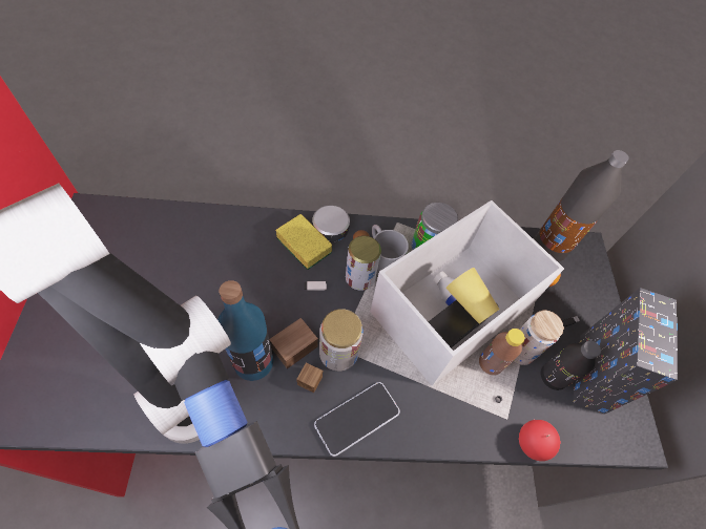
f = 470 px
<question>camera to the box at (630, 353) distance pls
1. 143.1 centimeters
2. 77.3 centimeters
3. 490.1 centimeters
4. 264.8 centimeters</question>
<answer>2</answer>
<question>Please determine how far apart pixel (464, 319) and the jar at (339, 339) are.
1. 8.5 centimeters
2. 15.2 centimeters
3. 4.8 centimeters
4. 27.1 centimeters</question>
<answer>4</answer>
<question>Depth reading at pixel (347, 425)?
1. 87.7 centimeters
2. 177.4 centimeters</question>
<answer>1</answer>
<question>What distance separates the can at (331, 223) from the camera?
1. 165.0 centimeters
2. 107.8 centimeters</question>
<answer>2</answer>
<question>i need the depth for the cup at (473, 295)
1. 167.7 centimeters
2. 89.7 centimeters</question>
<answer>2</answer>
